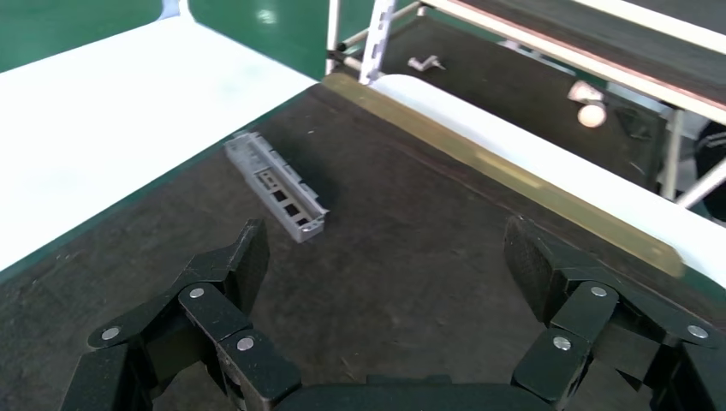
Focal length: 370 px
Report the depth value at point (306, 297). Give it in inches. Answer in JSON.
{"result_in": 11.5}

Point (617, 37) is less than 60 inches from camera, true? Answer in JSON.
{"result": true}

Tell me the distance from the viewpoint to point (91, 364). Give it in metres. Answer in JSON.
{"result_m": 0.081}

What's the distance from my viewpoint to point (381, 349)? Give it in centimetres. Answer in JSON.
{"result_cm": 27.2}

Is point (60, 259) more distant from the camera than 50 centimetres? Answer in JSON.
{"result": false}

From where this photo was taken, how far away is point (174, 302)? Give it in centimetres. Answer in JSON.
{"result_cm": 10.6}

